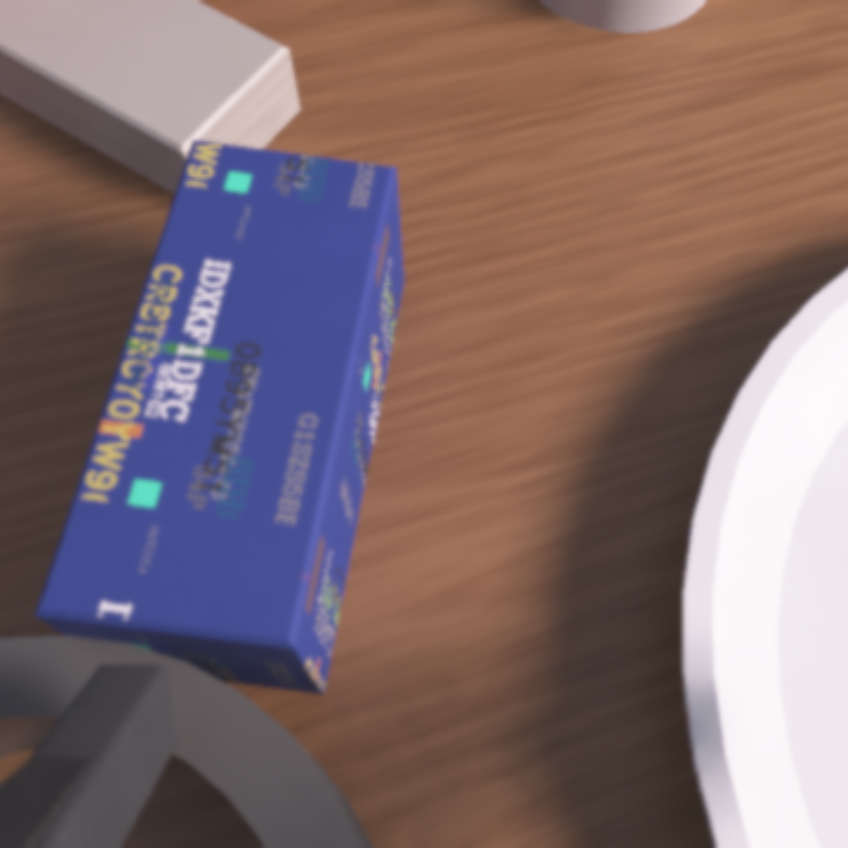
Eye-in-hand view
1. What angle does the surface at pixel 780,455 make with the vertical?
60°
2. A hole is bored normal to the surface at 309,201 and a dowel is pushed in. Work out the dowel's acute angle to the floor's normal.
0°
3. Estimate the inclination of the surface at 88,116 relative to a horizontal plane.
90°
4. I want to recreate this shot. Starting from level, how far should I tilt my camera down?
65°
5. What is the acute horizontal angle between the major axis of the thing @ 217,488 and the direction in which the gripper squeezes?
84°
